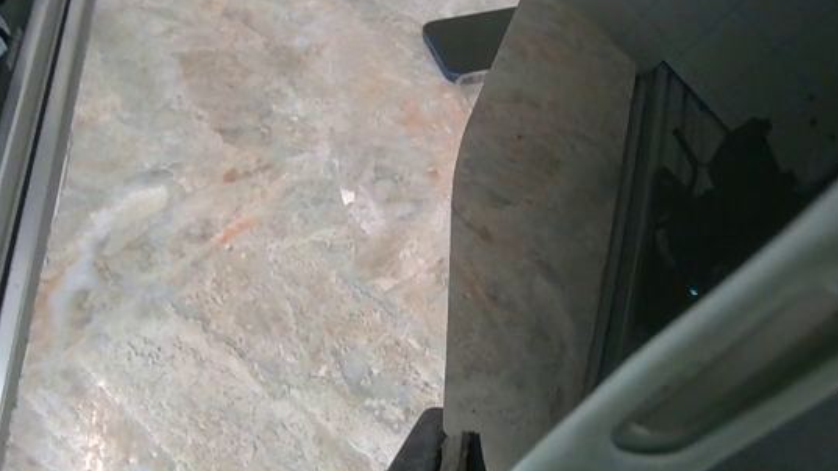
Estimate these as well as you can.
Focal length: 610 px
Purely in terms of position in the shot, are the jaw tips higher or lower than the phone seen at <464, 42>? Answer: Lower
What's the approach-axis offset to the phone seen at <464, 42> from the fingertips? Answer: 404 mm
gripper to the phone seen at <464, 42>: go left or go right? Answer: Left
